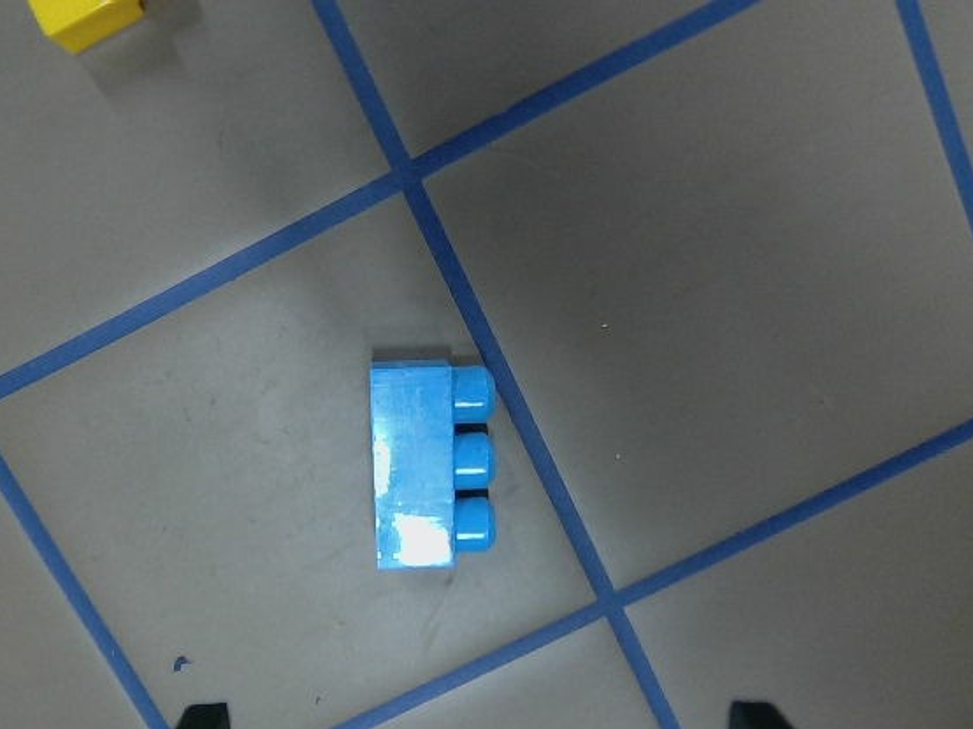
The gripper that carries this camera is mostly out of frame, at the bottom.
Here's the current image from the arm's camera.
**Does reaching the yellow block mean moving the hand left or right? Tell me briefly.**
Going by the photo, left.

